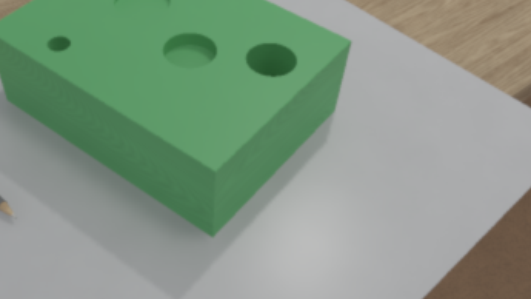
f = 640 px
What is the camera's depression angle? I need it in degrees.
48
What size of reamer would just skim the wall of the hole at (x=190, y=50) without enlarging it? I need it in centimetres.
4
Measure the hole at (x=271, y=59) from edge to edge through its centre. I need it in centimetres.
4
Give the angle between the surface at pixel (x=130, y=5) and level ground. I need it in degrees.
1
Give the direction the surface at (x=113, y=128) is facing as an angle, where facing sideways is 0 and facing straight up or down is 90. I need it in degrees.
0
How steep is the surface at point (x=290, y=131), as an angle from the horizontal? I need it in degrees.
90
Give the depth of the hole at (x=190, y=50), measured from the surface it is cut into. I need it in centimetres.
1
